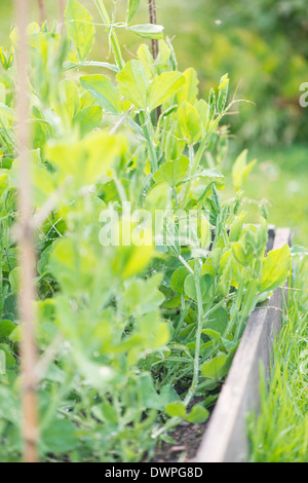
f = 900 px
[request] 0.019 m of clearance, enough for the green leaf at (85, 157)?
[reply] Nope
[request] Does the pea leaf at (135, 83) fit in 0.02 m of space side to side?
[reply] Nope
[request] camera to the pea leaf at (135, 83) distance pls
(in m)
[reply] 1.2 m
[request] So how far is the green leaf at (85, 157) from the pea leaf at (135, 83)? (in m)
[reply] 0.3 m
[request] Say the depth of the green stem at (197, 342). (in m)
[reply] 1.2 m
